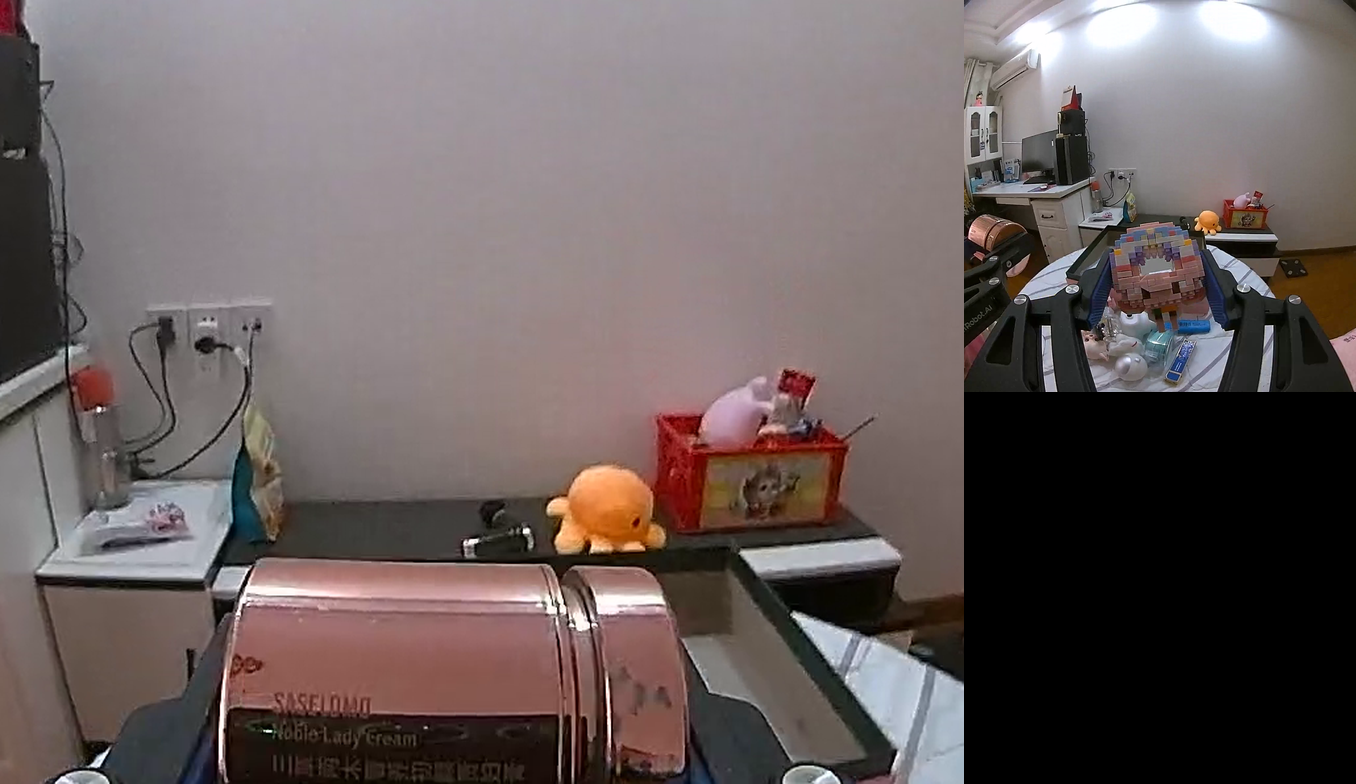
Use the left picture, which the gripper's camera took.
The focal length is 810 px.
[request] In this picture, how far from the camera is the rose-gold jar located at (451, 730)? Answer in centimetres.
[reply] 8.2 centimetres
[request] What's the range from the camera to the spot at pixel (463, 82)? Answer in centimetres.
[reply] 138.3 centimetres
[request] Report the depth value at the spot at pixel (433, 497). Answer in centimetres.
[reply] 155.3 centimetres
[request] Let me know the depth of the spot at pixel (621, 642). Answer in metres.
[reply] 0.092 metres
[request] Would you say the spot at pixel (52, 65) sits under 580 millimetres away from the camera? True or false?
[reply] false
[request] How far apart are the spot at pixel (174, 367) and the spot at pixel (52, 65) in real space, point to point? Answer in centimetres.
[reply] 64.0 centimetres
